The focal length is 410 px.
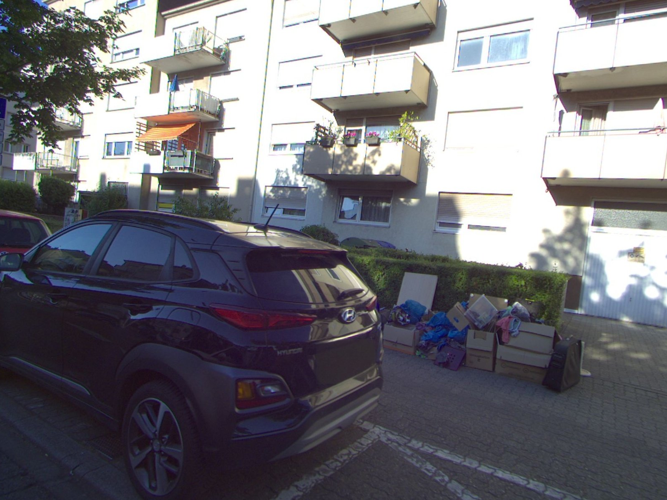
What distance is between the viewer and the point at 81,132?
2712 cm

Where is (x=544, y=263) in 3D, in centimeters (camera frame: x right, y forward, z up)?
(644, 1227, -40)

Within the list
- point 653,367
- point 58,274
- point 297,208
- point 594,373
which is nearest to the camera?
point 58,274

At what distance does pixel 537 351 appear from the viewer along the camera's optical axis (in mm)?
4976

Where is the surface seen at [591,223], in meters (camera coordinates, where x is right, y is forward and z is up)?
(7.50, 11.64, 0.75)

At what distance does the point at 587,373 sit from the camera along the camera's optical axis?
5462mm

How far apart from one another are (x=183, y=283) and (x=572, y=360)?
453cm

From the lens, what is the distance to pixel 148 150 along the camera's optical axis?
923 inches

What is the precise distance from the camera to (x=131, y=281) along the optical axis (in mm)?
2590

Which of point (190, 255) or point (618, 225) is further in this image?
point (618, 225)

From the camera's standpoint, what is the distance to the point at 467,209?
13808mm

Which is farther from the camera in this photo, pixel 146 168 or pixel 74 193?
pixel 74 193

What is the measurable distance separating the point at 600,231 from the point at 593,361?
22.4 ft

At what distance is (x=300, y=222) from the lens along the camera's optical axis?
57.9ft

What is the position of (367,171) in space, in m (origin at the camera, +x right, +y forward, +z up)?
(1.17, 14.14, 2.57)

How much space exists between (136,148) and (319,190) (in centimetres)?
1274

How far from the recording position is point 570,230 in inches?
470

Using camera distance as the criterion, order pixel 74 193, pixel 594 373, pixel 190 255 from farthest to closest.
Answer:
pixel 74 193
pixel 594 373
pixel 190 255

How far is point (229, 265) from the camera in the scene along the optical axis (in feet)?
7.57

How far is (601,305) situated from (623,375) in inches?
272

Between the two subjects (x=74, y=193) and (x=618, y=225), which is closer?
(x=618, y=225)

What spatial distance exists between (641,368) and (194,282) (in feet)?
22.6

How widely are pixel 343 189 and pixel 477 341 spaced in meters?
11.8
